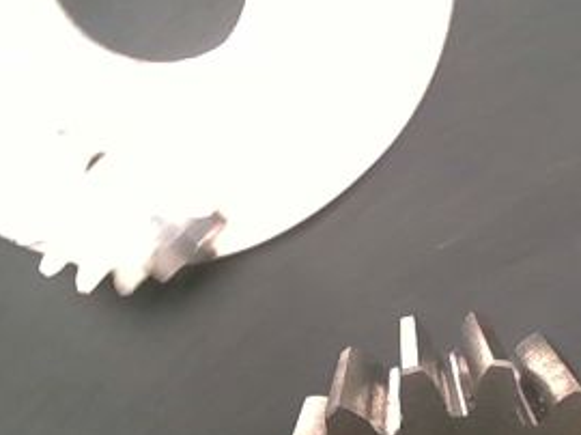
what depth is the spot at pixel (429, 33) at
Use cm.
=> 20.7 cm
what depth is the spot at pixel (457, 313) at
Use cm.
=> 20.3 cm
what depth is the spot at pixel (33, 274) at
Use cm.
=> 20.5 cm
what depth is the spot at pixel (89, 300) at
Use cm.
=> 20.5 cm
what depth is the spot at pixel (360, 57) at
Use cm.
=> 20.6 cm
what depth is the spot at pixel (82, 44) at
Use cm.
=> 20.7 cm
